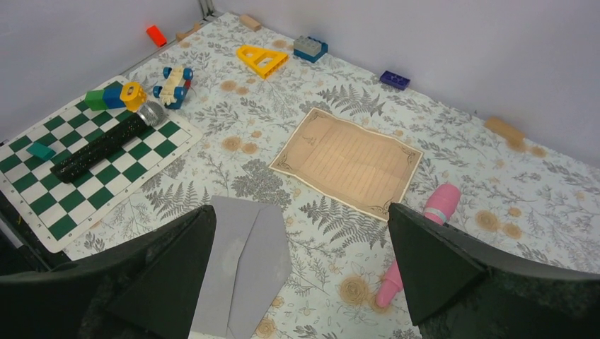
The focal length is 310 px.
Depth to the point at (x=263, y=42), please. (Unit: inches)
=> about 32.6 in
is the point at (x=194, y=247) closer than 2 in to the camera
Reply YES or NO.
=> NO
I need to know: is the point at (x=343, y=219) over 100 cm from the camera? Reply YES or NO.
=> NO
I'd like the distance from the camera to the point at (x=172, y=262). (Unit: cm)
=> about 10.2 cm
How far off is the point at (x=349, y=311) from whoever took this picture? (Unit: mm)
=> about 447 mm
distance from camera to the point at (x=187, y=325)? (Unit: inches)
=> about 4.5 in
